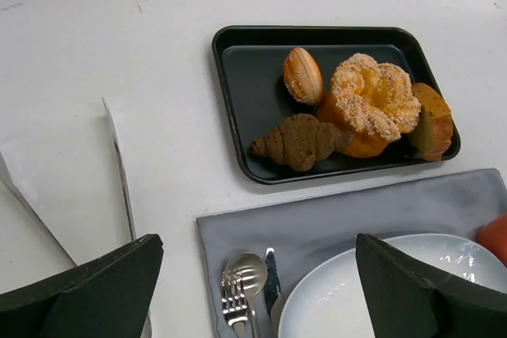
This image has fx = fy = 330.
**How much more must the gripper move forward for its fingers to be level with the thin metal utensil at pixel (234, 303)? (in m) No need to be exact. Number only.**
0.06

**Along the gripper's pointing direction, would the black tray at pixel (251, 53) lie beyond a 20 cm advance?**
yes

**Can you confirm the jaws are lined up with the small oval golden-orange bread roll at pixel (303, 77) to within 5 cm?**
no

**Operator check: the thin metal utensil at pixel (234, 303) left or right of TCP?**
left

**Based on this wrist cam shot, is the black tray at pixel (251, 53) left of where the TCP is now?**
yes

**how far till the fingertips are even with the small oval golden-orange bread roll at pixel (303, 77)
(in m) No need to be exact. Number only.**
0.31

